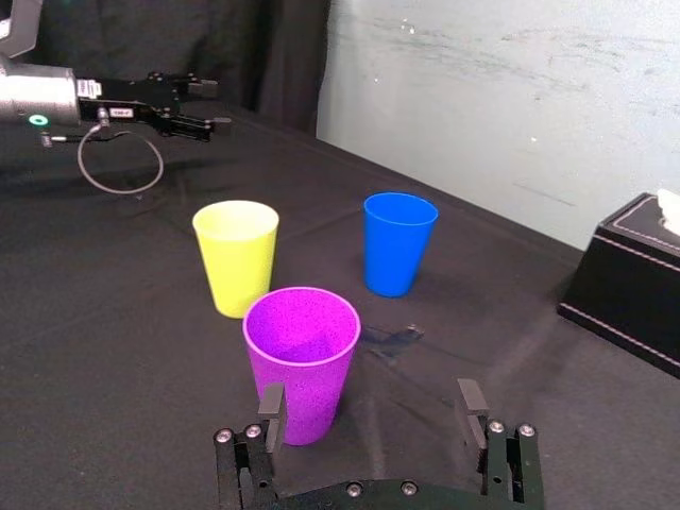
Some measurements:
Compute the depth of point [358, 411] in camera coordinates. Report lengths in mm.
Seen from the camera, point [358, 411] lies at a depth of 281 mm.
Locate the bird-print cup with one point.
I don't see the bird-print cup anywhere in the frame.
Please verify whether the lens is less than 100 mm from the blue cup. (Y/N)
N
